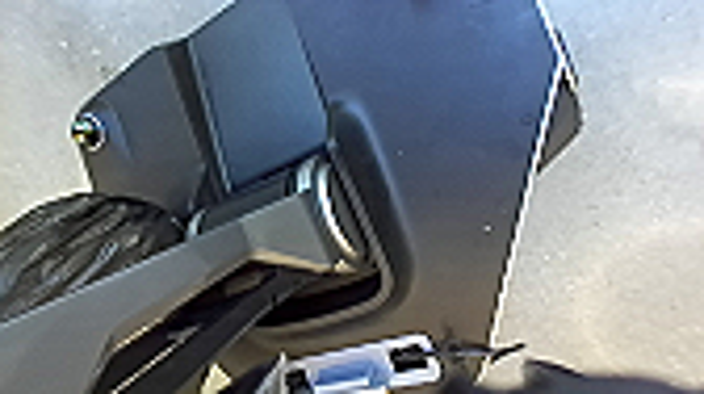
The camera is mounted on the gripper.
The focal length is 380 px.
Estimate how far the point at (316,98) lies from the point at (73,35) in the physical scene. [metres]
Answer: Approx. 0.817 metres.
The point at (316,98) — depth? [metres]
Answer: Approx. 0.464 metres.
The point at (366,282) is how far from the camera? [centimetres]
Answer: Approx. 41.3 centimetres.
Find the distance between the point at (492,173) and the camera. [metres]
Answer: Approx. 0.374 metres.
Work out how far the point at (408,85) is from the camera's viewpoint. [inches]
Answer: Approx. 15.6 inches.
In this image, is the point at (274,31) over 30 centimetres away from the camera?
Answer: Yes.
